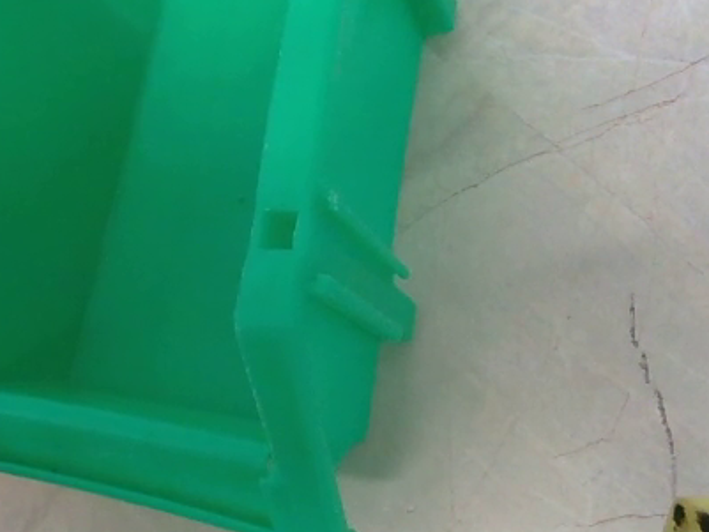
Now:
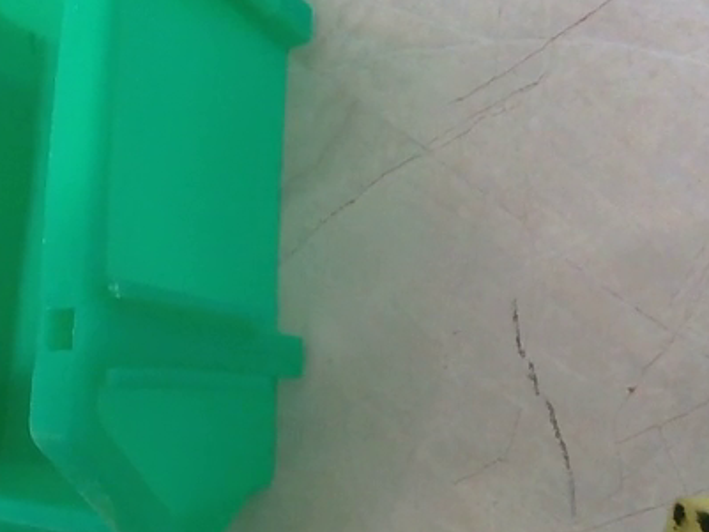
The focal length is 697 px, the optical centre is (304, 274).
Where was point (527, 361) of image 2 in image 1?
[640, 351]
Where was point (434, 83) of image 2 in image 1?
[570, 88]
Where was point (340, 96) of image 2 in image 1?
[473, 87]
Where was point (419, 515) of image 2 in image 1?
[515, 484]
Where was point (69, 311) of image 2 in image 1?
[291, 214]
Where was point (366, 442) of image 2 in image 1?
[467, 411]
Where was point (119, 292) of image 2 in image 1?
[337, 204]
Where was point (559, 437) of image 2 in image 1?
[666, 424]
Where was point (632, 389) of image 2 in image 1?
out of view
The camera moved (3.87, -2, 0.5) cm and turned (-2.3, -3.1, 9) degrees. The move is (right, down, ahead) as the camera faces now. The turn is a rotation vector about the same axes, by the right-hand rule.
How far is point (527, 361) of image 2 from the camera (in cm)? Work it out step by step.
Match in image 1: (640, 351)
Lens distortion: small
Without the rotation = (640, 351) rotated by (2.3, 3.1, -9) degrees = (693, 267)
Parallax in x = 693 - 527 = 166 px
Pixels from centre = 693 - 304 = 389 px
Depth = (focal length * move right - pixels from centre * move ahead) / parallax = (697 * 3.87 - 389 * 0.5) / 166 = (2697.39 - 194.5) / 166 = 2502.89 / 166 = 15.1 cm
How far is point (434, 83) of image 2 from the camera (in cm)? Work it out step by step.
Match in image 1: (570, 88)
Lens distortion: small
Without the rotation = (570, 88) rotated by (2.3, 3.1, -9) degrees = (582, 9)
Parallax in x = 582 - 434 = 148 px
Pixels from centre = 582 - 304 = 278 px
Depth = (focal length * move right - pixels from centre * move ahead) / parallax = (697 * 3.87 - 278 * 0.5) / 148 = (2697.39 - 139) / 148 = 2558.39 / 148 = 17.3 cm
